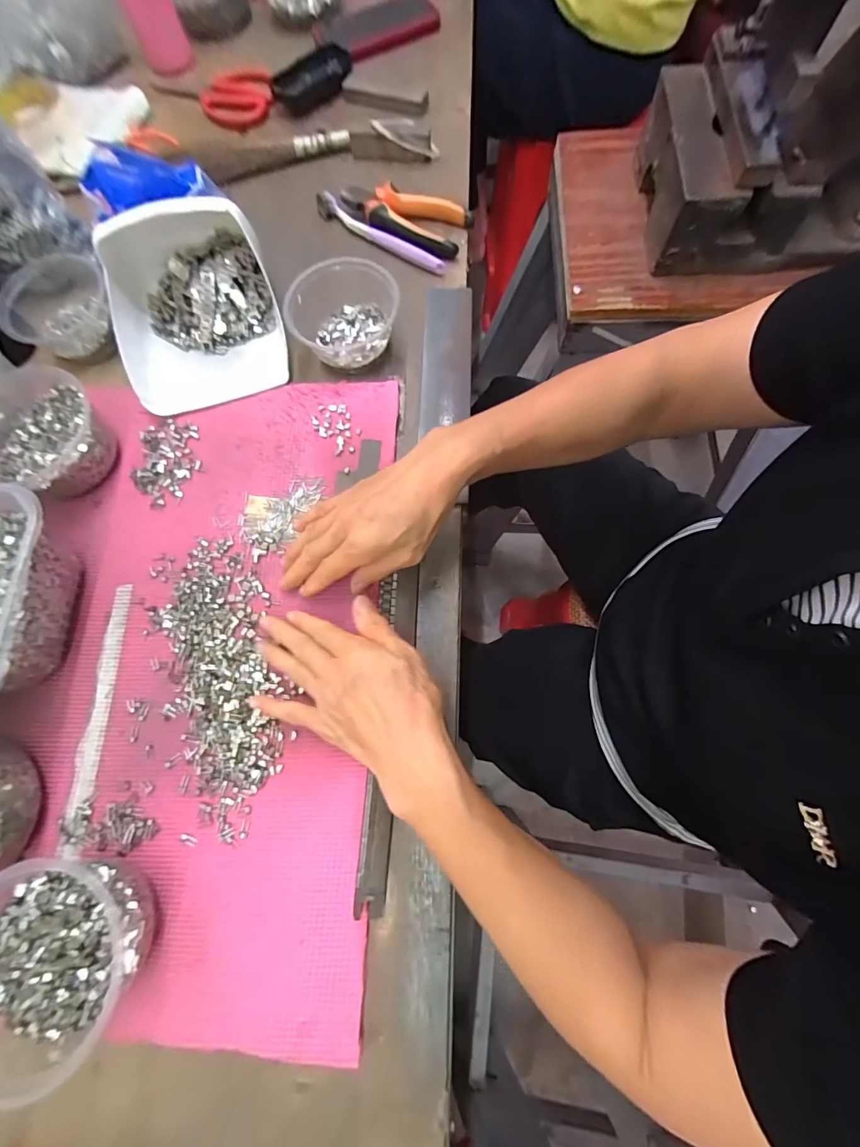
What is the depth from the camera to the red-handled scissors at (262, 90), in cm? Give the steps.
Edge pixels: (203, 111), (352, 67)
Real size across the view ≈ 20.9 cm
Apparent size = √((352 − 203)² + (111 − 67)²) = 155 px
Focal length ≈ 420 px
Distance = focal length × real size / apparent size = 420 × 20.9 / 155 = 56.6 cm
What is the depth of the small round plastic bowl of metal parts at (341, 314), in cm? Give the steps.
Edge pixels: (282, 312), (397, 312)
Real size across the view ≈ 11.3 cm
Apparent size = 397 − 282 = 115 px
Distance = focal length × real size / apparent size = 420 × 11.3 / 115 = 41.3 cm
